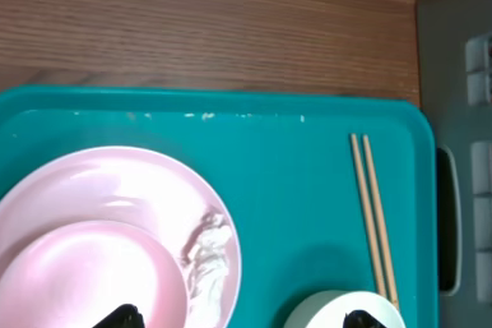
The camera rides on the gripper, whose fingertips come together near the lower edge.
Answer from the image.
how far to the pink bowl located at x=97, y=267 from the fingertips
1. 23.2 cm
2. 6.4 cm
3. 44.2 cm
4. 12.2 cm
1
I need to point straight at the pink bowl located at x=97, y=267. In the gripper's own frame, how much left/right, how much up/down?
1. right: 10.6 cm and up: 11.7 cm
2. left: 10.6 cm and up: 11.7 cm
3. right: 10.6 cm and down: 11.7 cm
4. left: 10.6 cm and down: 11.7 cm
4
